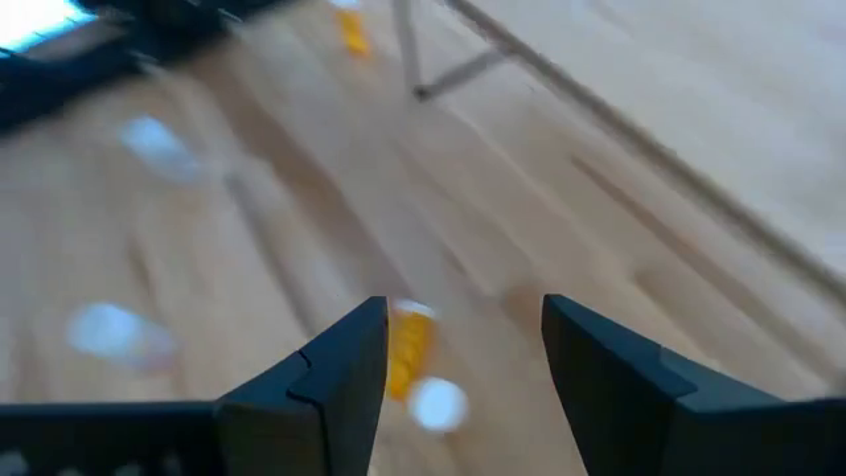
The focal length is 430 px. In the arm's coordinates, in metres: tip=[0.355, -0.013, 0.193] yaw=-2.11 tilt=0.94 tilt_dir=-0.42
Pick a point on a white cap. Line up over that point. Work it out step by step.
White cap: at (439, 398)
Spot straight below the gripper: (495, 435)
Gap right in the picture ≈ -0.027 m
Gap up in the picture ≈ 0.010 m
Picture right, in the arm's axes = (cos(yaw), sin(yaw)) = (cos(-2.11), sin(-2.11)) = (-0.513, -0.858)
Picture up, in the arm's axes = (-sin(yaw), cos(yaw)) = (0.858, -0.513)
Move = gap right × picture right + gap up × picture up = -0.027 × (-0.513, -0.858) + 0.010 × (0.858, -0.513) = (0.022, 0.018) m
Target = tip + move = (0.355, -0.013) + (0.022, 0.018) = (0.377, 0.005) m
Length of the move = √(0.022² + 0.018²) = 0.028 m
Lined up before moving (within 0.02 m)? 0.028 ≥ 0.02, so no
